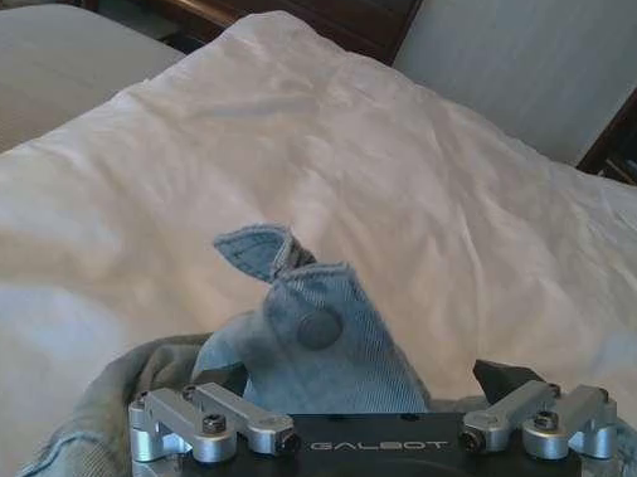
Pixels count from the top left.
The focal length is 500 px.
larger camera distance the spot at pixel 443,389 or the spot at pixel 531,105:
spot at pixel 531,105
the spot at pixel 379,280 observed depth (inches):
18
the spot at pixel 633,417 observed depth (inches):
19
depth to the spot at pixel 259,249 (inches):
9
the spot at pixel 103,59 camera depth (inches):
42
estimated depth of the spot at pixel 567,88 (inches):
128
